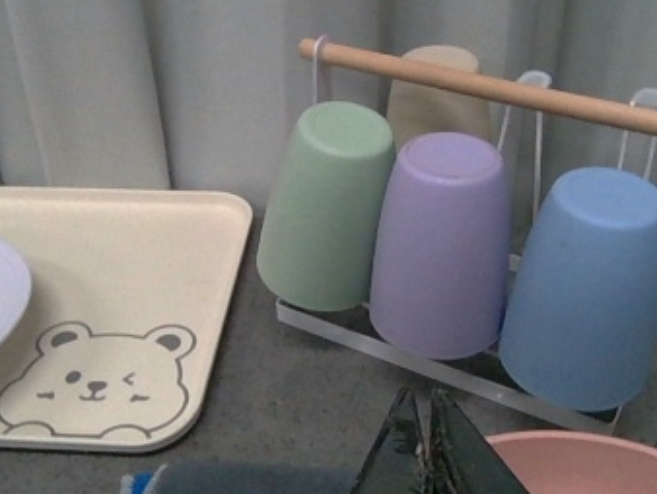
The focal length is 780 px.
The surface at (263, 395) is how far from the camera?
about 478 millimeters
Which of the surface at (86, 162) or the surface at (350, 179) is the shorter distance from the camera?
the surface at (350, 179)
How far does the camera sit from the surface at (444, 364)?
about 481 millimeters
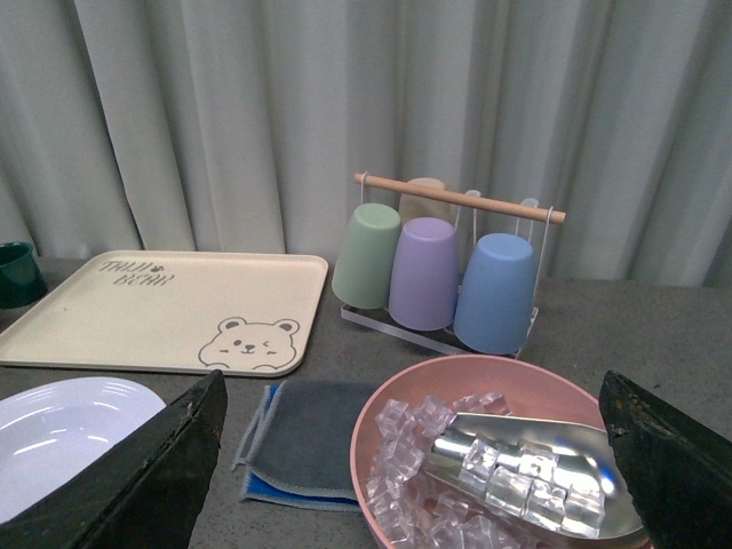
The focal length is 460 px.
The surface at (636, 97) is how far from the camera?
about 584 millimeters
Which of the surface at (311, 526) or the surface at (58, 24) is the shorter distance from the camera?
the surface at (311, 526)
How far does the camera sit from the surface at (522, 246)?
about 435 millimeters
